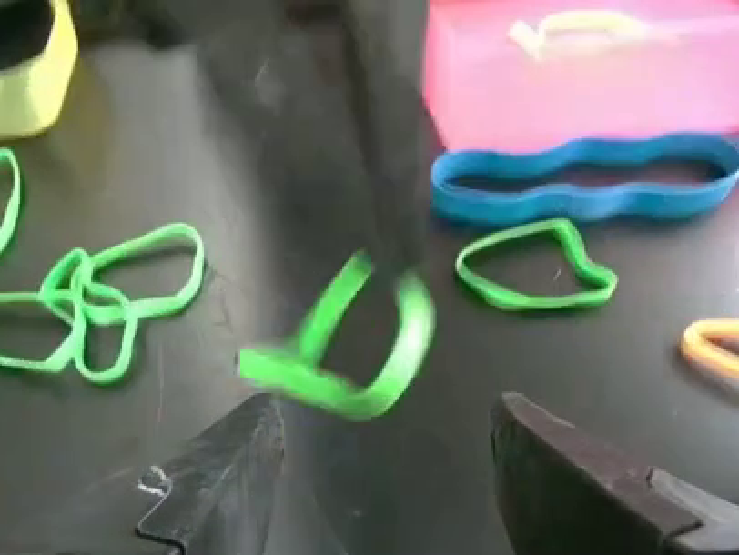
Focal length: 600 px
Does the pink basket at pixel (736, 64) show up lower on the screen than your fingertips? no
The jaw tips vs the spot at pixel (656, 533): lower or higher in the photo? higher
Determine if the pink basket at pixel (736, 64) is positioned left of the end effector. no
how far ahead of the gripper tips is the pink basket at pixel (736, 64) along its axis 8.5 in
